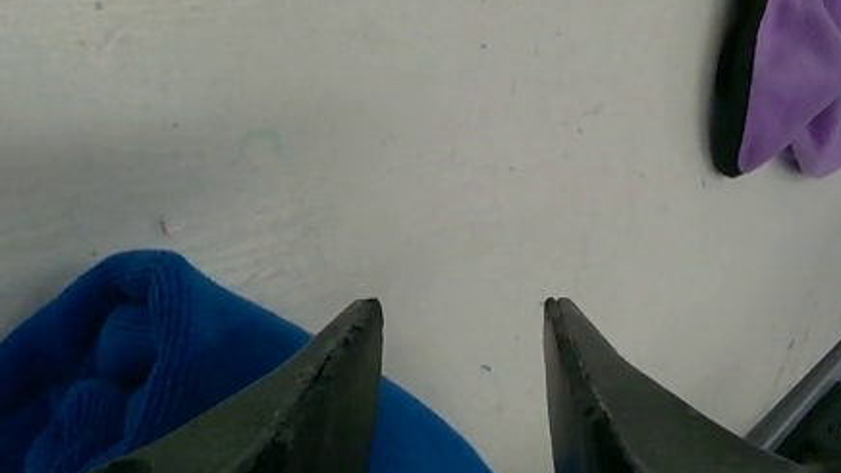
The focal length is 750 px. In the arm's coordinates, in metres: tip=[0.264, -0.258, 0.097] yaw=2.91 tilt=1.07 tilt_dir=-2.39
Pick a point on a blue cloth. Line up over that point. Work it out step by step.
Blue cloth: at (143, 342)
Where the gripper would land: (240, 263)
Gap right in the image: about -0.042 m
Gap up in the image: about -0.009 m
Image right, in the arm's axes = (cos(yaw), sin(yaw)) = (cos(2.91), sin(2.91)) = (-0.973, 0.230)
Image up, in the arm's axes = (-sin(yaw), cos(yaw)) = (-0.230, -0.973)
Move = gap right * image right + gap up * image up = -0.042 * (-0.973, 0.230) + (-0.009) * (-0.230, -0.973) = (0.043, -0.001) m
New position = tip + move = (0.264, -0.258) + (0.043, -0.001) = (0.307, -0.259) m
Distance to move = sqrt(0.043^2 + (-0.001)^2) = 0.043 m
Lined up before the move (within 0.02 m)? 0.043 >= 0.02, so no
